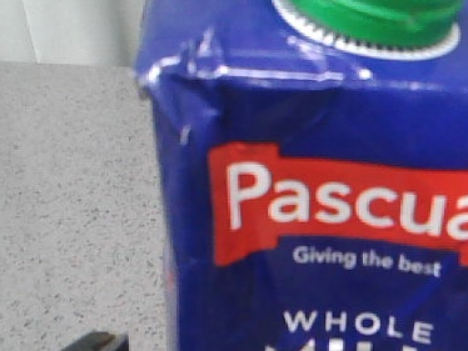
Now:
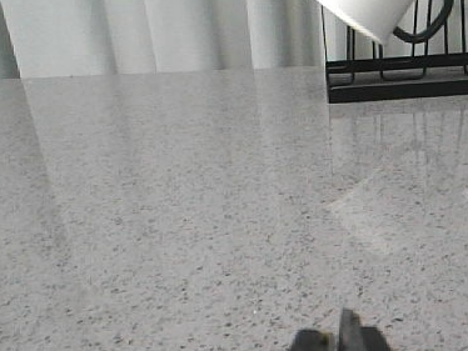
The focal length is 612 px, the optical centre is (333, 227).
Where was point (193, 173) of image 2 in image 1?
[36, 327]
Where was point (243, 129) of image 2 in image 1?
[127, 216]
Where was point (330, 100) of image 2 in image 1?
hidden
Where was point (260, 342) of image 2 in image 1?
out of view
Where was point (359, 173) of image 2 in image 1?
hidden
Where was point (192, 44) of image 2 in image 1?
[82, 34]
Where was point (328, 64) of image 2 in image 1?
hidden
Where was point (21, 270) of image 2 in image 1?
out of view
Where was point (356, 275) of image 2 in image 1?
out of view
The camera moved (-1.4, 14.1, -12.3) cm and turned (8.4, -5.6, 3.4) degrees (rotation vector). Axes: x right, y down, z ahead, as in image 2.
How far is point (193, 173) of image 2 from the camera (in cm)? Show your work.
Same point in image 1: (36, 327)
Lens distortion: small
With the camera's turn undone = (36, 327) rotated by (-8.4, 5.6, -3.4) degrees = (106, 432)
Shift in y = 432 - 173 = 259 px
Pixels from centre = 432 - 227 = 205 px
Depth = (focal length * move down - pixels from centre * move ahead) / shift = (612 * 14.1 - 205 * (-12.3)) / 259 = (8629.2 - (-2521.5)) / 259 = 11150.7 / 259 = 43.1 cm
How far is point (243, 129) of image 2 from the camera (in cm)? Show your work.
Same point in image 1: (127, 216)
Lens distortion: small
With the camera's turn undone = (127, 216) rotated by (-8.4, 5.6, -3.4) degrees = (192, 316)
Shift in y = 316 - 129 = 187 px
Pixels from centre = 316 - 227 = 89 px
Depth = (focal length * move down - pixels from centre * move ahead) / shift = (612 * 14.1 - 89 * (-12.3)) / 187 = (8629.2 - (-1094.7)) / 187 = 9723.9 / 187 = 52.0 cm
